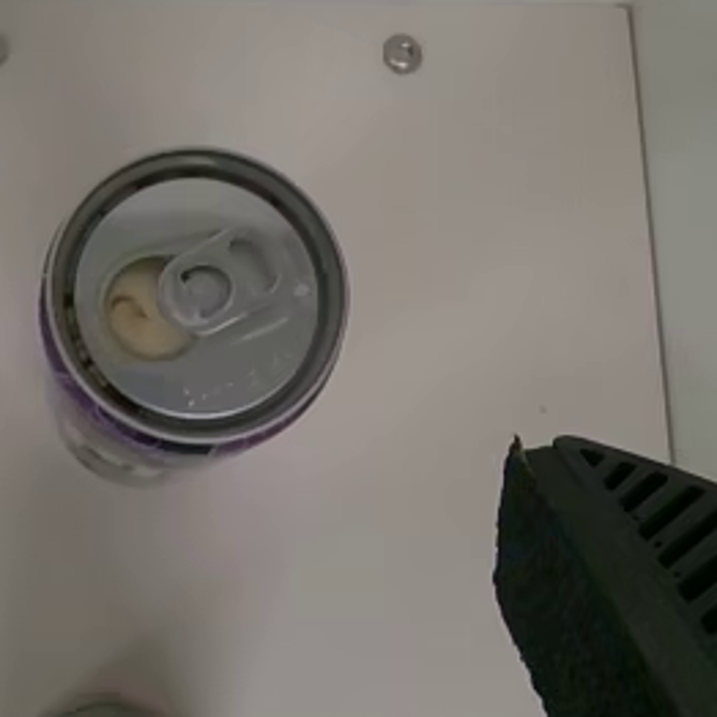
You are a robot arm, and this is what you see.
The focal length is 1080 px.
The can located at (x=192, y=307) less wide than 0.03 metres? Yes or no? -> No.
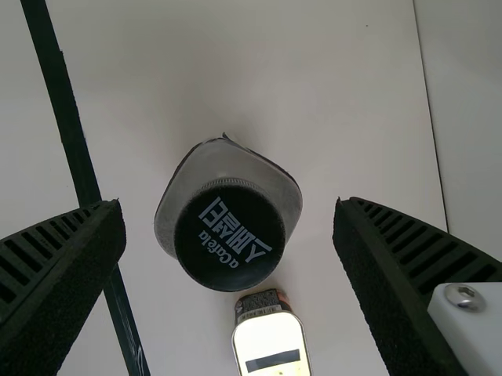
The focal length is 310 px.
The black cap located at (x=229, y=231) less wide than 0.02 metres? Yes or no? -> No.
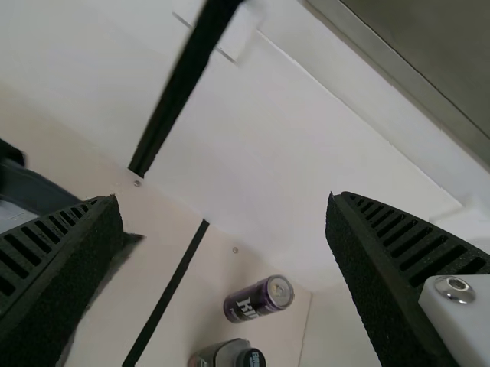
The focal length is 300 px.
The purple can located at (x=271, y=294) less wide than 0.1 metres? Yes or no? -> Yes.
